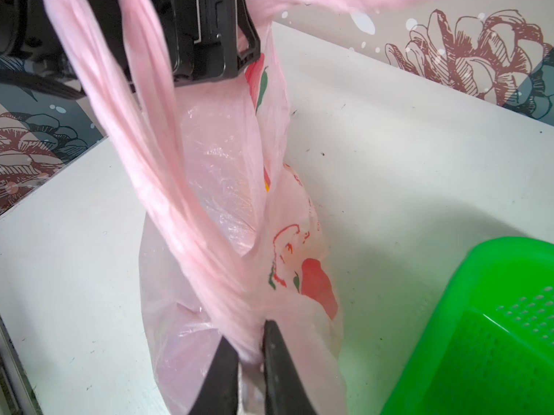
what move, relative to the hand itself, reaches the green tray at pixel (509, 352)
Use a full sentence.
The displacement from the fingertips to the green tray in the end-effector frame is 25.6 centimetres to the right, 15.3 centimetres down and 9.2 centimetres forward.

